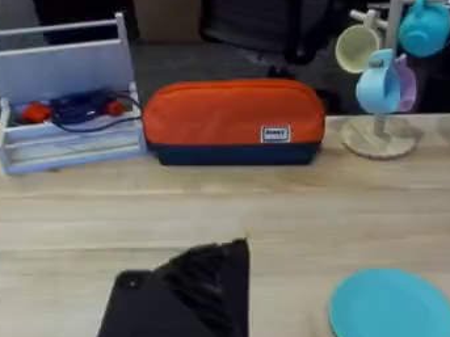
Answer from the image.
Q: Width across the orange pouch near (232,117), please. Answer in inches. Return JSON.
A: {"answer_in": 4.2}
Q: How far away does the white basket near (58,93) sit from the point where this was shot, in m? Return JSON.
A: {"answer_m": 0.683}
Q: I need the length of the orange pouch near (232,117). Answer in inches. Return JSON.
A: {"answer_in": 9.1}
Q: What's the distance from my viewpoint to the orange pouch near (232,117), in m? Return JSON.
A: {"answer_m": 0.595}
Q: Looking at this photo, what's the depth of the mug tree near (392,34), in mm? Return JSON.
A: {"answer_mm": 564}
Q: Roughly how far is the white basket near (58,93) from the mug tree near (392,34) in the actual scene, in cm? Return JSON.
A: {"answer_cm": 46.0}
